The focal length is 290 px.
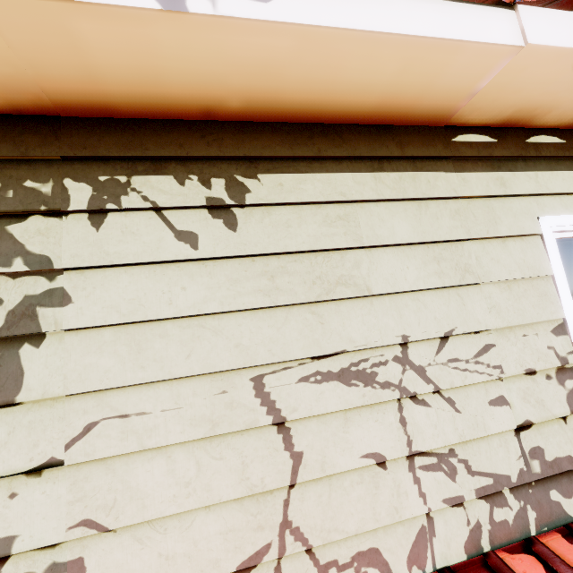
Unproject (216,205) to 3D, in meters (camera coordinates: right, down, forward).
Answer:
(-0.33, -0.38, 1.34)

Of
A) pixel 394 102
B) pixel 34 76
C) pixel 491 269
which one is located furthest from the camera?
pixel 491 269

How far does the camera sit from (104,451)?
42.8 inches

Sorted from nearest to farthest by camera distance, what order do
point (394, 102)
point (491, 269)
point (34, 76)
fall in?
point (34, 76) → point (394, 102) → point (491, 269)

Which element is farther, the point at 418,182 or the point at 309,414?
the point at 418,182

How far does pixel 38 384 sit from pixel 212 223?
928mm

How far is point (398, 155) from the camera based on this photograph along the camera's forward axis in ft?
5.22

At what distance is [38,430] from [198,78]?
59.4 inches

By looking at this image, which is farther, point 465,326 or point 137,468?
point 465,326

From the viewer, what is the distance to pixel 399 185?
156cm

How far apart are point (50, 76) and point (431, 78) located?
161cm

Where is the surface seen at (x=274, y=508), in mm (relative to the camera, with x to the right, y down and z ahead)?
(-50, 911, 1178)

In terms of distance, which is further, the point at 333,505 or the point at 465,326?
the point at 465,326

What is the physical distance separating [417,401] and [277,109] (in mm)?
1577

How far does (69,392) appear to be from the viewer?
110 cm

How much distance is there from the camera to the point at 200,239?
4.27 feet

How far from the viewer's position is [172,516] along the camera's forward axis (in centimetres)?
111

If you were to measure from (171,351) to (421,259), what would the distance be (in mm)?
1304

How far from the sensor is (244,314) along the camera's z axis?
129 cm

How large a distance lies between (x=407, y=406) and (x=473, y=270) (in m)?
0.82

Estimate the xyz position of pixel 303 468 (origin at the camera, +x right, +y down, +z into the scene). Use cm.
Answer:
(7, 77, 122)

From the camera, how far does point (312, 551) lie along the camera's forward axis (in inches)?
46.5

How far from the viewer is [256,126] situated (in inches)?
57.6
